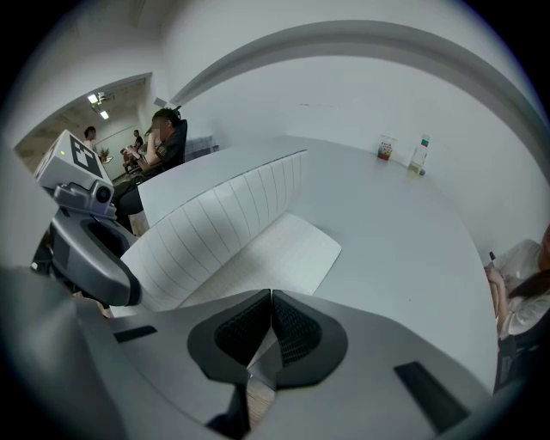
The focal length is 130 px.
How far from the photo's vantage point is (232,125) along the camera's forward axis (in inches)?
43.71

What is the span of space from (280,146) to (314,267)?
584 mm

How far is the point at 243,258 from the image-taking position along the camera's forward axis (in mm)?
134

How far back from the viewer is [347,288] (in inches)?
4.18

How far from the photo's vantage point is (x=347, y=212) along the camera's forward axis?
185 mm

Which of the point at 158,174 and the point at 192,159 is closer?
the point at 158,174

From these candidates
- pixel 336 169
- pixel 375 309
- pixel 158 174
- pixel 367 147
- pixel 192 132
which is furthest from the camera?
pixel 192 132

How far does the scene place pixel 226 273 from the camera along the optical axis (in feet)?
0.402

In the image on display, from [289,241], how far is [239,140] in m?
1.417

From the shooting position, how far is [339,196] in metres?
0.219

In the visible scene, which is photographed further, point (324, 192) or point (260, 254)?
point (324, 192)

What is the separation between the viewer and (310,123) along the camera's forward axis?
71.6cm

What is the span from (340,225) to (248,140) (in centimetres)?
129.3

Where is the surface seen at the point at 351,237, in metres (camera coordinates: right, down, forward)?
(0.102, 0.014, 0.150)

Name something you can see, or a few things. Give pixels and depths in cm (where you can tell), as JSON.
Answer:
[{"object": "lined inner leaf", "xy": [216, 224]}, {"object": "flat page", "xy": [284, 253], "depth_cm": 13.7}]

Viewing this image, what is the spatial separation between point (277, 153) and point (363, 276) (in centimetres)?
46.2

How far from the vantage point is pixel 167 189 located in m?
0.279

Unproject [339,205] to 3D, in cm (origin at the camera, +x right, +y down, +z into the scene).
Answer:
(11.2, -3.4, 19.9)
